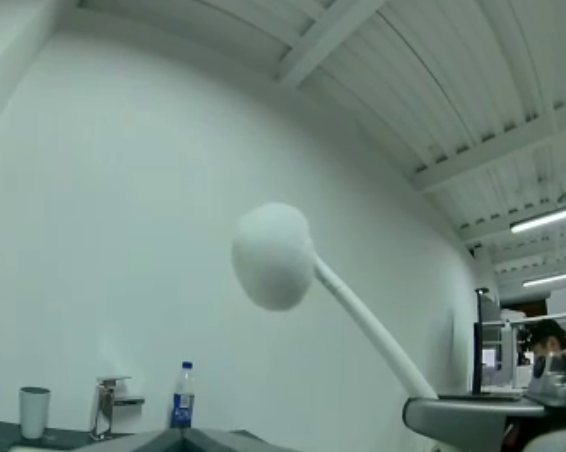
Q1. closest to cam between the spot at <297, 191> and the spot at <43, 251>?
A1. spot at <43, 251>

Q2. Determine the distance from the spot at <323, 231> to the spot at <287, 94>. Give it in m. No need to be exact. Just the number.
A2. 1.1

Q3. If I'm looking through this camera, how far away is the spot at <234, 403> in m? No need to be exact. Just the number.
A3. 0.8

Q4. At what distance from the camera does the spot at <323, 231> appear in m? No need to be exact. Just the number.
A4. 1.6

Q5. Which is closer: the spot at <326, 208>, the spot at <367, 161>?
A5. spot at <326, 208>

Q6. Checking: how far is the spot at <43, 251> from the spot at <297, 191> in m? No need to be exact. Just the number.
A6. 1.3

Q7. What's the camera's distance to the spot at <287, 94> in m? No need to be exact. Just the number.
A7. 2.0

Q8. Based on this photo, what's the distance between the spot at <234, 403> and the spot at <367, 161> in m? No need to be exact. Just the number.
A8. 2.3

